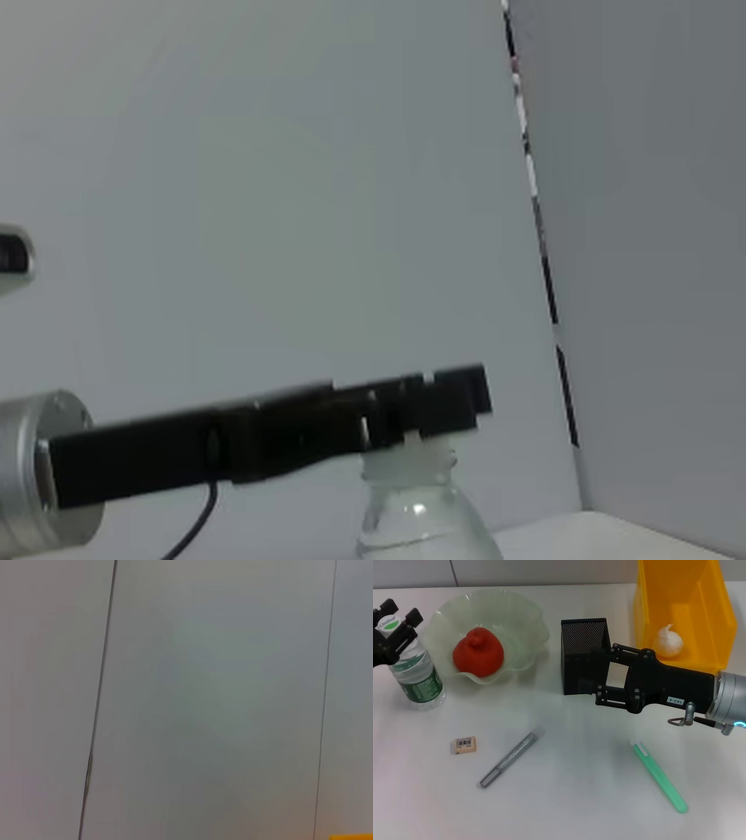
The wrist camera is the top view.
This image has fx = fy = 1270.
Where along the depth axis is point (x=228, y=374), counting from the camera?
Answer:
84.1 cm
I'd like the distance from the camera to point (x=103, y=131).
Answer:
81.0 cm
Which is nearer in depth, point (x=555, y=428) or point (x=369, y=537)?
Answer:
Point (x=369, y=537)
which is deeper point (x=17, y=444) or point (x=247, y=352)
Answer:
Point (x=247, y=352)
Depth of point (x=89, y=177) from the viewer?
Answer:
80.7 cm
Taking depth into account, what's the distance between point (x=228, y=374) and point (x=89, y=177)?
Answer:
15.7 cm
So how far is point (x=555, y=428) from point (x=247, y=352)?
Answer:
23.5 cm
